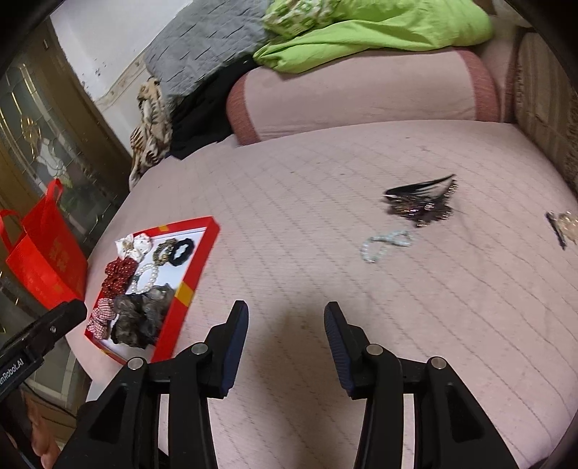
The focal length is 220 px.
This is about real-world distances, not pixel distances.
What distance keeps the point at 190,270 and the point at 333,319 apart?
25.0cm

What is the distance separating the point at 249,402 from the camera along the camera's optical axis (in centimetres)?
18.5

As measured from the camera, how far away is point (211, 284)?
11.92 inches

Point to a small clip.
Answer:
(561, 225)

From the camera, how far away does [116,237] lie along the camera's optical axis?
56.5 centimetres

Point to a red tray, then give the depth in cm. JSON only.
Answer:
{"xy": [188, 292], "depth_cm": 28.5}

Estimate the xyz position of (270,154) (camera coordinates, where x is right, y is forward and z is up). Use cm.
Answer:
(-3.6, 49.0, 22.4)

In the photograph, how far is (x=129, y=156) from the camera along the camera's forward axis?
40.51 inches

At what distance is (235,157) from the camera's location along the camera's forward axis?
1.813 ft

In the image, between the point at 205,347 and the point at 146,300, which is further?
the point at 146,300

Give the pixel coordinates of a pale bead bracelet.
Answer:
(384, 243)

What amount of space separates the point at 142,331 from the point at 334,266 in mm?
256

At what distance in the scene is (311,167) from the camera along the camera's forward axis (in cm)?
39.5

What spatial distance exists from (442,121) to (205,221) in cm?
58.3

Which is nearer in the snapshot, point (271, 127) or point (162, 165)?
point (271, 127)

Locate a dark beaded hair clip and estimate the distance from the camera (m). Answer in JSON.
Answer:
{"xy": [421, 205], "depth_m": 0.243}

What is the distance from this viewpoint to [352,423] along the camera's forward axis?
0.145 m

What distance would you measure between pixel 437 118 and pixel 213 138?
699 millimetres

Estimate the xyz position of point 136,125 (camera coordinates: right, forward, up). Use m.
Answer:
(-0.881, 0.937, 0.734)

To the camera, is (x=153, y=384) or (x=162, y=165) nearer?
(x=153, y=384)

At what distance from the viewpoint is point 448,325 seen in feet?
0.540
